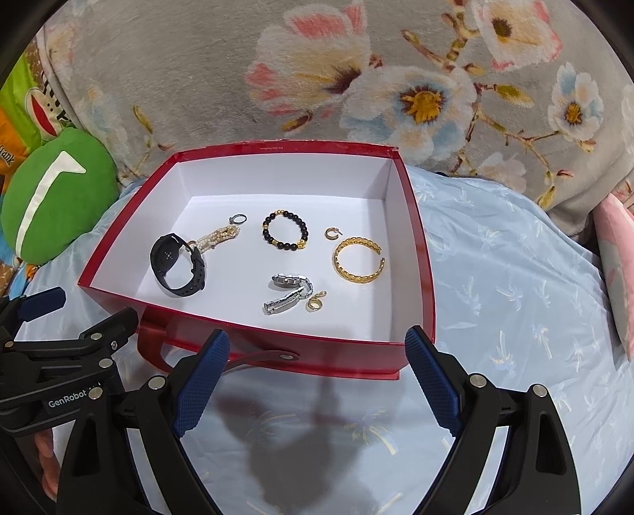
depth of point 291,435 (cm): 17
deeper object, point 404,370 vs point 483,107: point 483,107
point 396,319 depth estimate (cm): 23
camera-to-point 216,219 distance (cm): 33
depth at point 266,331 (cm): 14
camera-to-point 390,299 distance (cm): 25
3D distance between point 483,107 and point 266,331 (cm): 43
